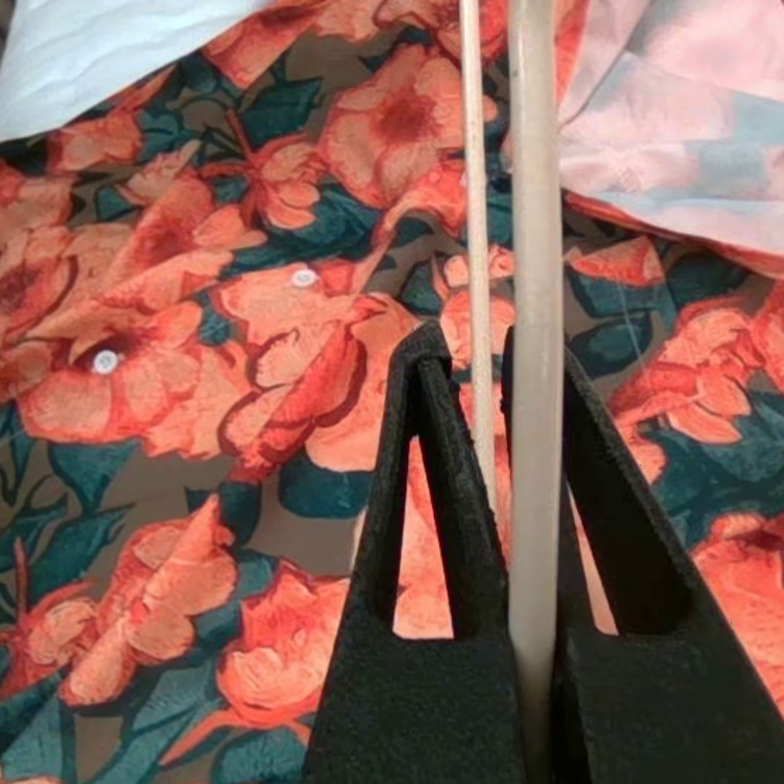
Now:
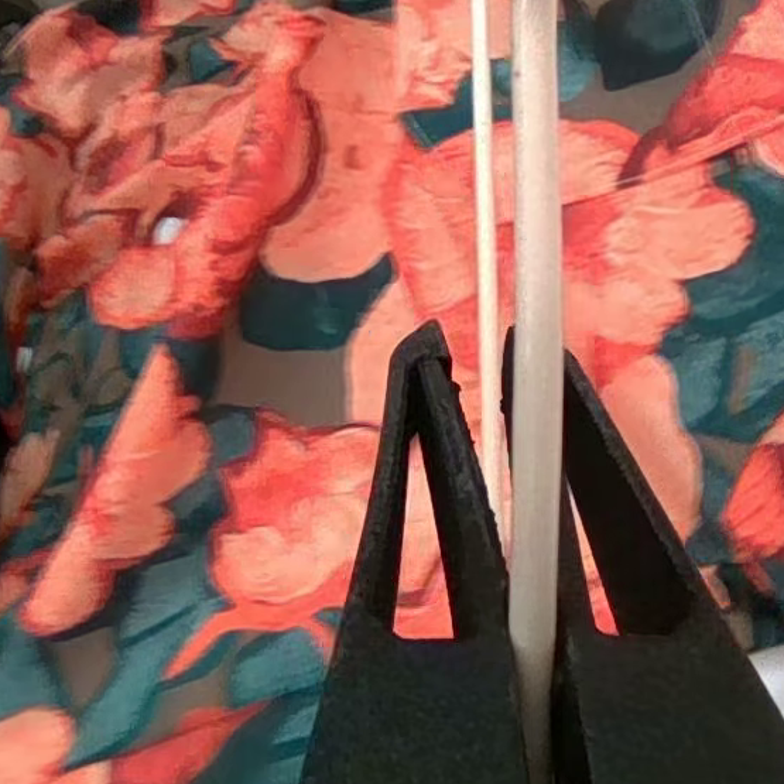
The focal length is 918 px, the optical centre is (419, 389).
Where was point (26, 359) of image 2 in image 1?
out of view
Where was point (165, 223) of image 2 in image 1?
[101, 355]
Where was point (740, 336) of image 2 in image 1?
hidden
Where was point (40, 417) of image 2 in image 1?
out of view
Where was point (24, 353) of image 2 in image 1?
out of view
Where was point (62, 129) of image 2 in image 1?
out of view
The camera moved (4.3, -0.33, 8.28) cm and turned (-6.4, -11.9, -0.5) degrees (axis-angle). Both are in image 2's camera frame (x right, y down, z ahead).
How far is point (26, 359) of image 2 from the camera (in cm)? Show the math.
In image 1: out of view, so can't triangulate
Estimated depth ≈ 42.1 cm
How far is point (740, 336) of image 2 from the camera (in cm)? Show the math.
In image 1: hidden, so can't triangulate
Estimated depth ≈ 24.6 cm
